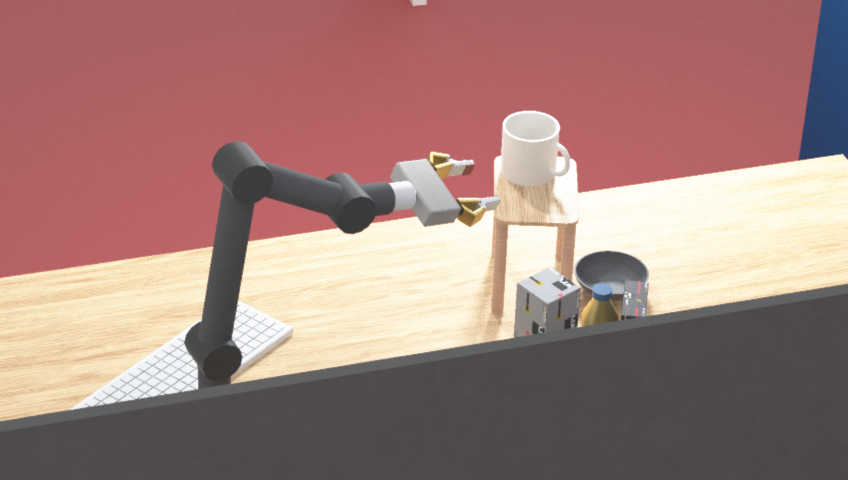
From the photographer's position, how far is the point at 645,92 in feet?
19.819

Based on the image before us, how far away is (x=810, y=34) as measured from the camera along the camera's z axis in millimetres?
6323

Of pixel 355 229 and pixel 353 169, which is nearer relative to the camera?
pixel 355 229

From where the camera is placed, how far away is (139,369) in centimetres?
347.2

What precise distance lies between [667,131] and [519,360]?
10.309 ft

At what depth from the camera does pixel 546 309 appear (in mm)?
3337

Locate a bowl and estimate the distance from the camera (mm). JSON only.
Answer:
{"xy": [609, 271], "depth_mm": 3729}

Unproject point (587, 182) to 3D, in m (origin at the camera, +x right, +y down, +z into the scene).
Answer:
(0.416, -0.146, 5.673)

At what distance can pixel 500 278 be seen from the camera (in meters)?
3.593

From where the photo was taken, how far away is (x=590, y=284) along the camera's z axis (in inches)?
145.81

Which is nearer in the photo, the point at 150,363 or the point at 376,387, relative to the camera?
the point at 376,387

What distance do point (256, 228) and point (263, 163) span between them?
237.1 centimetres

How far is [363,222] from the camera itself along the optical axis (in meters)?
3.196

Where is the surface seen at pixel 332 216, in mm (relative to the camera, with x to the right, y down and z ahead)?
(-131, -34, 3181)

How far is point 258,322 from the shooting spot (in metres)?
3.579

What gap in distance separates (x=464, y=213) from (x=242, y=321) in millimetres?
489

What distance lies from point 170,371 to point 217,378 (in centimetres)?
22.9

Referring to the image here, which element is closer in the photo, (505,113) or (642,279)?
(642,279)
